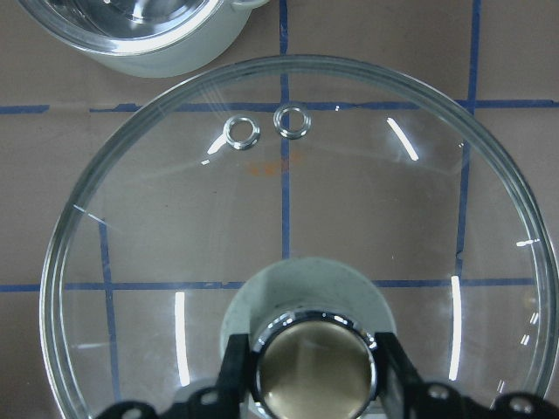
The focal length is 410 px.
proximity winner the point at (x=502, y=151) vs the point at (x=334, y=132): The point at (x=502, y=151).
the point at (x=389, y=134) depth (from camera): 0.508 m.
depth to the point at (x=153, y=244): 0.522 m.
real distance the point at (x=402, y=317) to the point at (x=314, y=149): 0.259 m.
the point at (x=19, y=343) depth value: 0.569 m.
